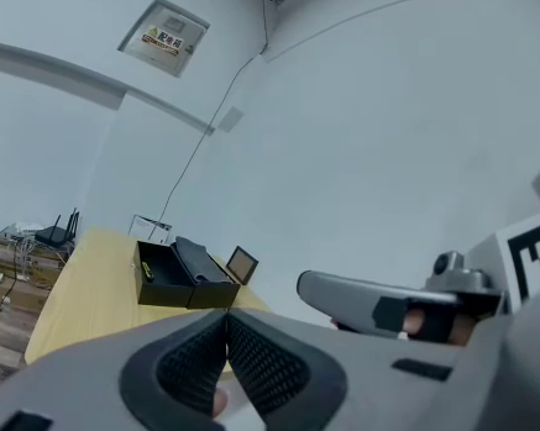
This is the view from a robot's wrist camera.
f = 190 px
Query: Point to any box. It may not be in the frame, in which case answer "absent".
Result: (178, 274)
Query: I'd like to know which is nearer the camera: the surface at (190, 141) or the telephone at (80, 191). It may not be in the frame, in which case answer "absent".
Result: absent
